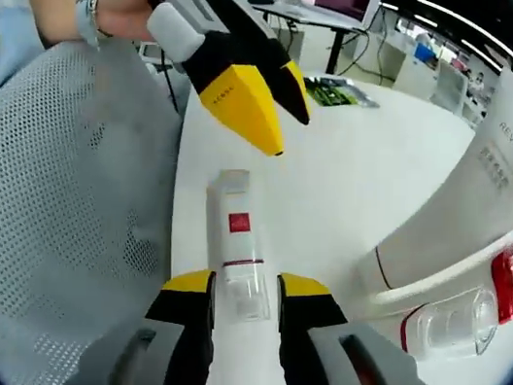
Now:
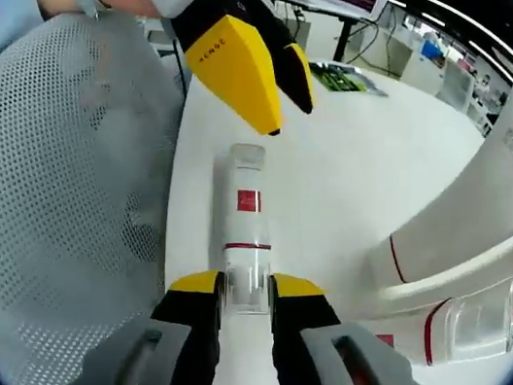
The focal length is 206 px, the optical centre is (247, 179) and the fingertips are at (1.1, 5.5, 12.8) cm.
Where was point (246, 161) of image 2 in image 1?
[234, 187]
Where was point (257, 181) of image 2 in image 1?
[247, 203]
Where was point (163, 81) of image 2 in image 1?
[160, 105]
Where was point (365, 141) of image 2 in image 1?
[356, 154]
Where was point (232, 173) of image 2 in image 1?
[223, 198]
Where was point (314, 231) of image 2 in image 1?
[305, 244]
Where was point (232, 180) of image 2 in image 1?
[223, 205]
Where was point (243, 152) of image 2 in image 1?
[232, 177]
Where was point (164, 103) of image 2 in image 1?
[162, 125]
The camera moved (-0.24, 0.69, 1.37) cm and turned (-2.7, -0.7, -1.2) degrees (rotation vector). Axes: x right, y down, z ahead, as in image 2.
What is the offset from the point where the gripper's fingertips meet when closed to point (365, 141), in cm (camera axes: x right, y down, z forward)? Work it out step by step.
In image 1: (356, 154)
Lens distortion: too large to triangulate
Depth by eye ≈ 22.4 cm
Right of the camera ≈ 14.7 cm
Down from the camera ≈ -4.8 cm
Offset = (right, down, depth) - fingertips = (14.7, -4.8, 22.4) - (1.1, 5.5, 12.8) = (13.6, -10.3, 9.6) cm
Would the fingertips close on that exact spot? no
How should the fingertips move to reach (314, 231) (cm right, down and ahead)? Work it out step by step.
In image 1: (305, 244)
Lens distortion: small
Corrected for the turn = (305, 244) rotated by (2.7, 0.7, 1.2) degrees = (306, 235)
Shift in x = 306 - 314 = -8 px, too small to triangulate
Depth by eye ≈ 15.0 cm
Right of the camera ≈ 5.1 cm
Down from the camera ≈ 4.0 cm
Offset = (right, down, depth) - fingertips = (5.1, 4.0, 15.0) - (1.1, 5.5, 12.8) = (4.0, -1.5, 2.2) cm
Would the fingertips close on that exact spot? no
